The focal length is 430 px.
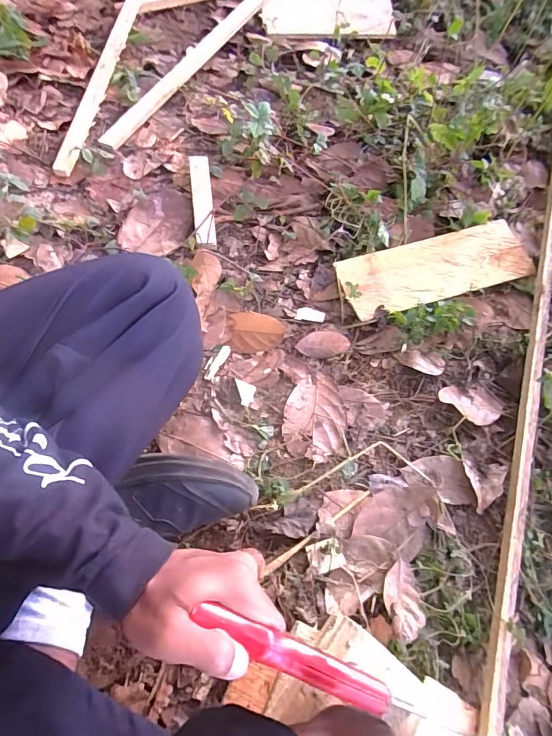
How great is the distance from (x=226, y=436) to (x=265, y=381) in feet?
0.312

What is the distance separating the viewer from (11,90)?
0.792 metres

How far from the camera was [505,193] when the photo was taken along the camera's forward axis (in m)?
0.768

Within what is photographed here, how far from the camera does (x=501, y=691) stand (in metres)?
0.415

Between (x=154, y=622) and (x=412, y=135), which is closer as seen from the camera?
(x=154, y=622)

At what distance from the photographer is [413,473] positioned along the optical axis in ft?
1.736

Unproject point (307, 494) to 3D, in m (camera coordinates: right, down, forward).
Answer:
(0.038, 0.153, 0.519)

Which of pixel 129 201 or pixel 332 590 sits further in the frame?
pixel 129 201

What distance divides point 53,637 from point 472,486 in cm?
46.0

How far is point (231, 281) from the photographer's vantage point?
26.26 inches

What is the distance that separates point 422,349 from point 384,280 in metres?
0.128

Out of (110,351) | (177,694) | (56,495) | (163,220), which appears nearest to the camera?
(56,495)

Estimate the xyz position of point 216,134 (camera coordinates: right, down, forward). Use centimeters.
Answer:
(-11.3, -43.9, 80.6)

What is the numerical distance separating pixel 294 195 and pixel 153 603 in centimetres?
66.3

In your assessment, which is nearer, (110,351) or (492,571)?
(110,351)

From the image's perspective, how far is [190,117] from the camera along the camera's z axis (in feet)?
2.759

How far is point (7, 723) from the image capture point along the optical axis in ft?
1.058

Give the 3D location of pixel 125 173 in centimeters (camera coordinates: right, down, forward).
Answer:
(-26.5, -34.2, 75.0)

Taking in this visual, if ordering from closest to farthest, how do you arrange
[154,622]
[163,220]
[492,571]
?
1. [154,622]
2. [492,571]
3. [163,220]

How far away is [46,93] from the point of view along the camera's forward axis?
0.808 metres

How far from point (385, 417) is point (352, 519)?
0.145m

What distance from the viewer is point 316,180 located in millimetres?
747

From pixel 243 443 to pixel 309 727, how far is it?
0.301m
